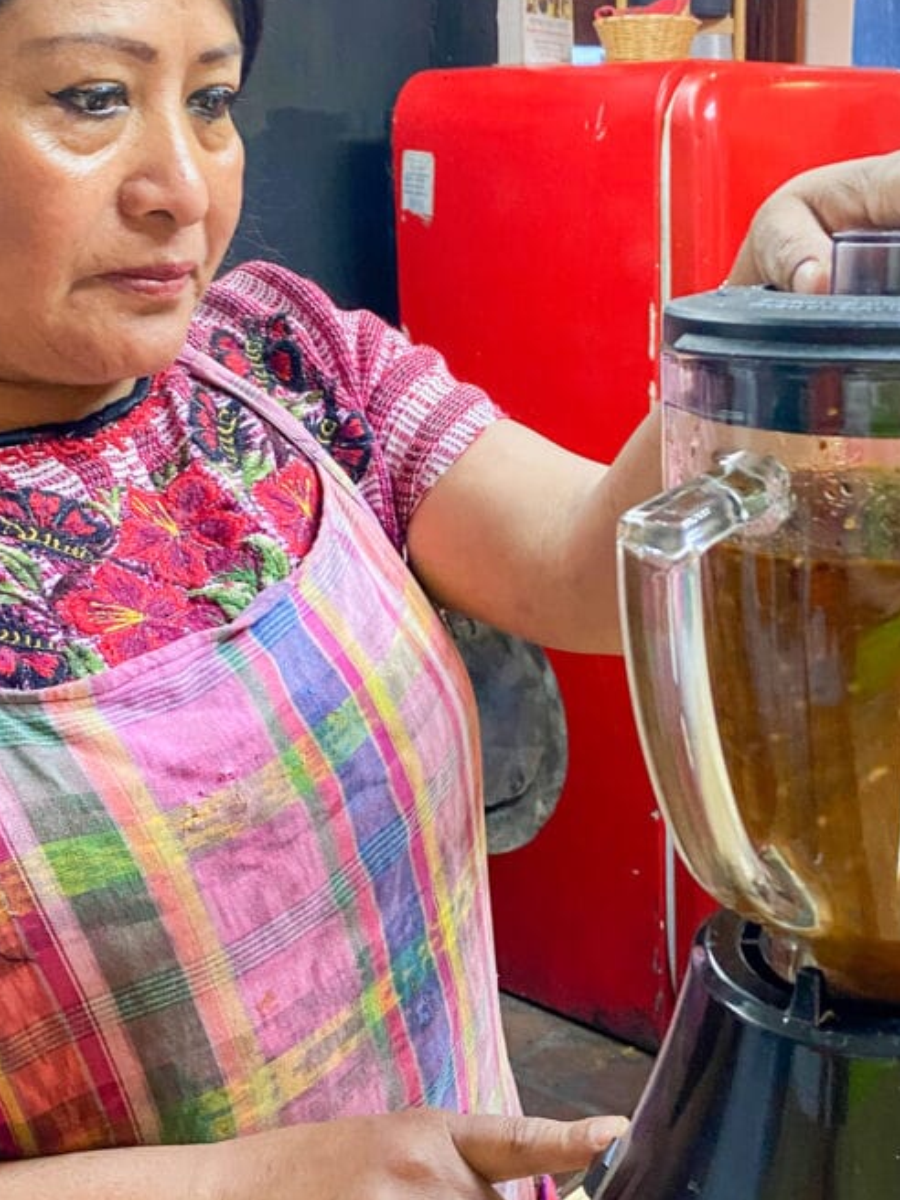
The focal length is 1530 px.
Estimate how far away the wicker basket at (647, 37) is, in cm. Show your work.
Opposite edges: (596, 30), (698, 30)
True size ~ 14.2 cm
Size in pixels = 698 - 596 = 102 px
Depth = focal length * true size / size in pixels = 1530 * 14.2 / 102 = 213.0 cm
